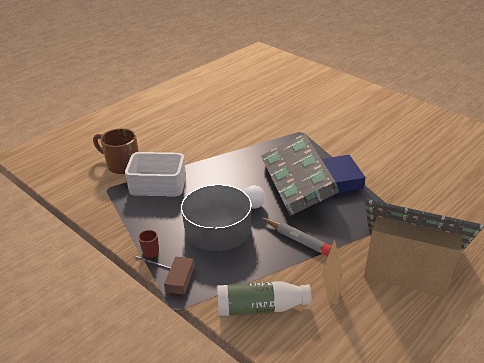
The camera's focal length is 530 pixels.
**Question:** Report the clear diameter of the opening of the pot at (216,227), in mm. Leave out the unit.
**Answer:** 119

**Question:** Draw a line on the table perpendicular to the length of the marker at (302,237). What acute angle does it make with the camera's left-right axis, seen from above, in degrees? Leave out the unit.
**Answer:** 50

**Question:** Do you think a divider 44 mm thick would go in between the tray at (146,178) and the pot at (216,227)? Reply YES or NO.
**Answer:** YES

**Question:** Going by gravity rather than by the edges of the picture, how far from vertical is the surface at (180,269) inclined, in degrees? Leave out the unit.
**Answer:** 90

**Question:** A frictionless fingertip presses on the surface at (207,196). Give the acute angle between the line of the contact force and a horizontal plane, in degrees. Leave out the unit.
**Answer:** 1

